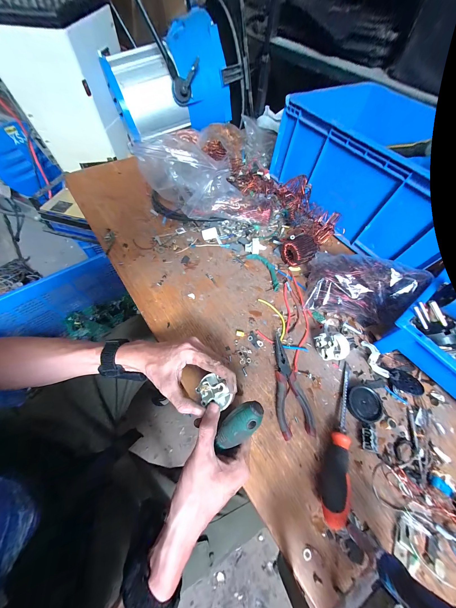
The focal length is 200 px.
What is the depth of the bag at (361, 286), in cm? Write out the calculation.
Edges: (309, 261), (427, 287)
True size parallel to the image plane ≈ 23.7 cm
Apparent size = √((427 − 309)² + (287 − 261)²) = 121 px
Distance = focal length × true size / apparent size = 200 × 23.7 / 121 = 39.2 cm
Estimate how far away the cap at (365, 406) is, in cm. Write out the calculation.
Edges: (364, 384), (364, 423)
True size parallel to the image plane ≈ 6.2 cm
Apparent size = 423 − 384 = 39 px
Distance = focal length × true size / apparent size = 200 × 6.2 / 39 = 31.8 cm
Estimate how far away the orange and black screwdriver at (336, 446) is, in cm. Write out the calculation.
Edges: (344, 362), (342, 529)
True size parallel to the image plane ≈ 24.6 cm
Apparent size = √((344 − 342)² + (529 − 362)²) = 167 px
Distance = focal length × true size / apparent size = 200 × 24.6 / 167 = 29.5 cm
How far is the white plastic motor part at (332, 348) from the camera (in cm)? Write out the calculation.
Edges: (315, 346), (350, 346)
True size parallel to the image plane ≈ 6.1 cm
Apparent size = 350 − 315 = 35 px
Distance = focal length × true size / apparent size = 200 × 6.1 / 35 = 34.9 cm
